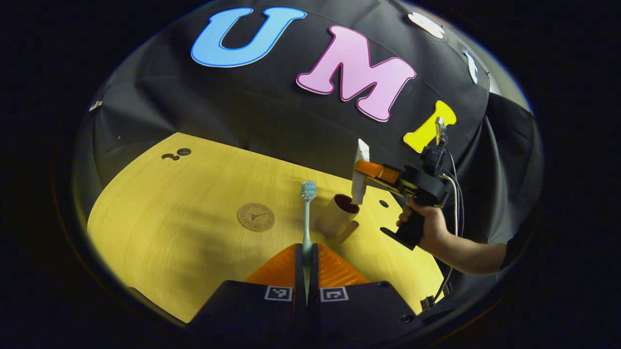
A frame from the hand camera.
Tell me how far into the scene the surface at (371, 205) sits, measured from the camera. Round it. The camera is 25 in from the surface at (371, 205).
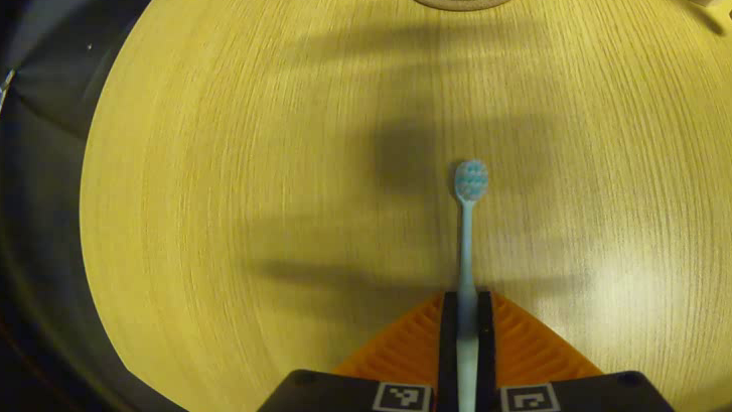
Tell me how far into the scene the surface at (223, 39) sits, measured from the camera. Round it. The camera is 8 in from the surface at (223, 39).
